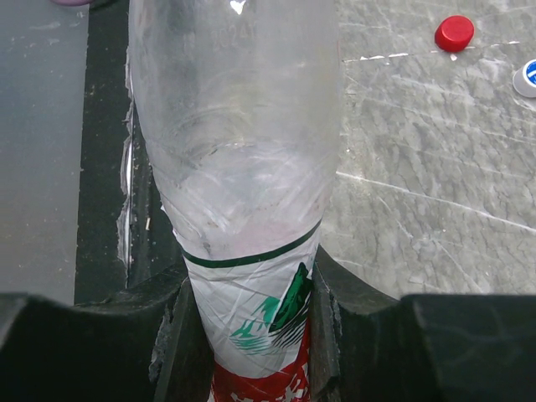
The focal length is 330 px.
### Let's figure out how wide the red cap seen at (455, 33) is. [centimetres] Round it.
Approximately 3 cm.

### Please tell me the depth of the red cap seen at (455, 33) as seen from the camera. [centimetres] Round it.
Approximately 30 cm.

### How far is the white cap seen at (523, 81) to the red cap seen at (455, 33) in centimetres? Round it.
Approximately 7 cm.

